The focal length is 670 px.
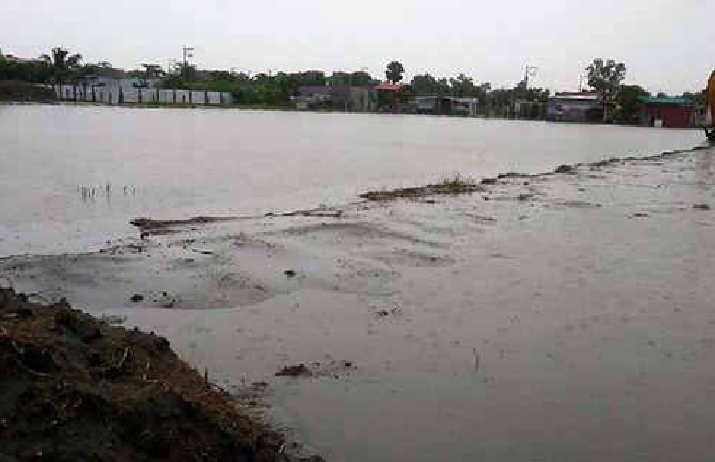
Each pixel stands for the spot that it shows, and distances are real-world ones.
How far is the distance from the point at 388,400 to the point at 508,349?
4.99ft

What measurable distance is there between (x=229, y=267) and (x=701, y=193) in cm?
1454

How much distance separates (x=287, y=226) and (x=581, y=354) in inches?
250

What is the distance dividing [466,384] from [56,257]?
5781 mm

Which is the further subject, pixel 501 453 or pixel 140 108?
pixel 140 108

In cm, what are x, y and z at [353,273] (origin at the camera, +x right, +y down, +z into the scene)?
(-5, 53, 835)

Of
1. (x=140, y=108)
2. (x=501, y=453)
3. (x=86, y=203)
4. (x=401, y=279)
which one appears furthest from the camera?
(x=140, y=108)

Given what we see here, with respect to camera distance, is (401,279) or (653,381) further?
(401,279)

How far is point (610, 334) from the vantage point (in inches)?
252

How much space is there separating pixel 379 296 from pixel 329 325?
115cm

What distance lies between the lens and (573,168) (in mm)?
24444

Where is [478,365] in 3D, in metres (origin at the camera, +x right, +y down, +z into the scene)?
(1.01, 1.12, 5.58)

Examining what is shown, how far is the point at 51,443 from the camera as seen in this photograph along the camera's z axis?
2.78 m

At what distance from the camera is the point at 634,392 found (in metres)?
5.16

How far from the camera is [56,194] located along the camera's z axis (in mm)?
14080

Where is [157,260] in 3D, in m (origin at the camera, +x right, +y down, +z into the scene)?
(-2.57, 0.37, 8.61)

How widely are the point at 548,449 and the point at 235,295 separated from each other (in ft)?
13.0

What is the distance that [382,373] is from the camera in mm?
5363

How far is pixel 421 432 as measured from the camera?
4.48 m

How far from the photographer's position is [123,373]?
11.7 ft

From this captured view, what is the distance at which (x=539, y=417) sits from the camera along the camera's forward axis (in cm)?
474

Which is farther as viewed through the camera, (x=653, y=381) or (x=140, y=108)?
(x=140, y=108)

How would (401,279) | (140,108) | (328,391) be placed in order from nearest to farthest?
(328,391), (401,279), (140,108)
